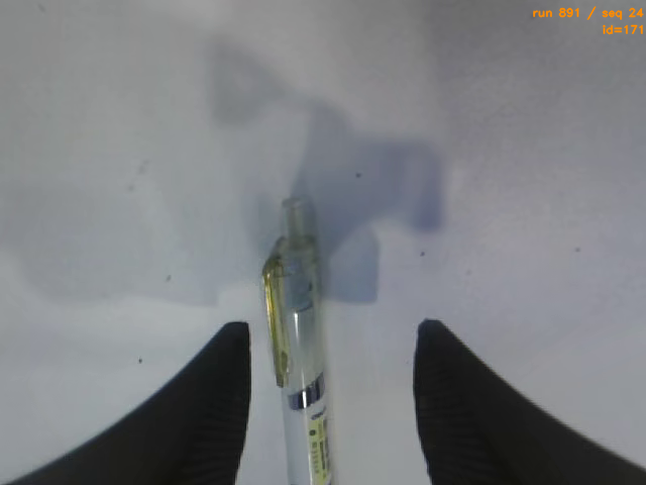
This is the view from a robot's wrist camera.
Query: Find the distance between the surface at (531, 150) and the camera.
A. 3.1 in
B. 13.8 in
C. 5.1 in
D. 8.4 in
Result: C
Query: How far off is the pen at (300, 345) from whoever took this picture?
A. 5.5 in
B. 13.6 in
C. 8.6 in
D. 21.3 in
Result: A
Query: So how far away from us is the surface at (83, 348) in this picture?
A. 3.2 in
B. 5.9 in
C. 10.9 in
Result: B
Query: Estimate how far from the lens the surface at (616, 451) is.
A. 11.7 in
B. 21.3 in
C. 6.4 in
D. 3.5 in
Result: C
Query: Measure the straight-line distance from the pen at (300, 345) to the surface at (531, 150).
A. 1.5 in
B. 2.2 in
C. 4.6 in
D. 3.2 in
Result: D
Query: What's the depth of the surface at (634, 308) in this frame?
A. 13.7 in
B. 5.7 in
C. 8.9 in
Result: B
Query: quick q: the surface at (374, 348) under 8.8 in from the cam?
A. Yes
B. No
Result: A
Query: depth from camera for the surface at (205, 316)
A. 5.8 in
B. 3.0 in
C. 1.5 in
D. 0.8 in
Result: A
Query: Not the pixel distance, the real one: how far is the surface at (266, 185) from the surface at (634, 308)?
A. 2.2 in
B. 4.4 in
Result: B
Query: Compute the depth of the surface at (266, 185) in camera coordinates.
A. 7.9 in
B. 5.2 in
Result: B
